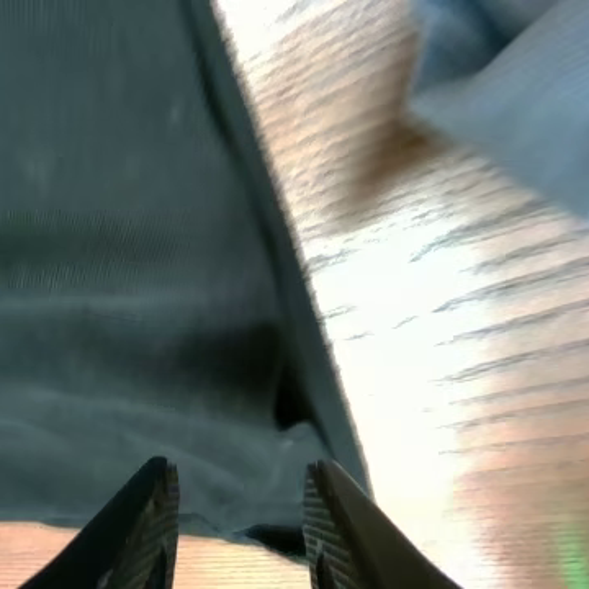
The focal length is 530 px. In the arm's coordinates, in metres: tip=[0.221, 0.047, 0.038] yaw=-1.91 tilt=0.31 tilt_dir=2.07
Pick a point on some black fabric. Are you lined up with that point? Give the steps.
Black fabric: at (17, 313)
Where the gripper would land: (280, 315)
Error right in the picture ≈ -0.078 m
Error up in the picture ≈ -0.014 m
Picture right, in the arm's axes = (cos(yaw), sin(yaw)) = (cos(-1.91), sin(-1.91)) = (-0.333, -0.943)
Picture up, in the arm's axes = (-sin(yaw), cos(yaw)) = (0.943, -0.333)
Move = error right * picture right + error up * picture up = -0.078 * (-0.333, -0.943) + (-0.014) * (0.943, -0.333) = (0.013, 0.078) m
Goal = tip + move = (0.221, 0.047) + (0.013, 0.078) = (0.234, 0.125) m
Distance to move = sqrt(0.013^2 + 0.078^2) = 0.079 m
Lined up (within 0.02 m)? 0.079 >= 0.02, so no
